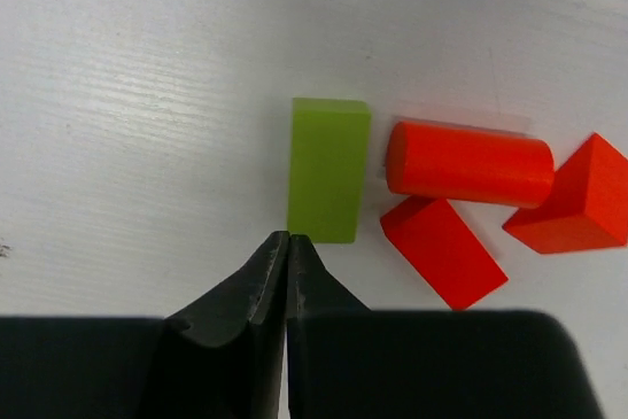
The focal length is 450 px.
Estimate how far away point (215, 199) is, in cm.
16.5
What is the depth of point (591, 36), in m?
0.14
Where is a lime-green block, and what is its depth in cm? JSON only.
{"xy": [330, 126], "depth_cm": 14.1}
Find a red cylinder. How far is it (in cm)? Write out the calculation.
Pixel: (434, 161)
Edges: (387, 155), (553, 176)
Size in pixels = √((553 - 387)² + (176 - 155)²) = 167 px
Physical size ≈ 5.4 cm
Depth = focal length × physical size / size in pixels = 450 × 5.4 / 167 = 14.6 cm
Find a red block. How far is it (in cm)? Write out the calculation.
Pixel: (424, 227)
Edges: (418, 270), (469, 229)
Size in pixels = √((469 - 418)² + (270 - 229)²) = 65 px
Physical size ≈ 2.4 cm
Depth = focal length × physical size / size in pixels = 450 × 2.4 / 65 = 16.6 cm
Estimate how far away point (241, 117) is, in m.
0.15
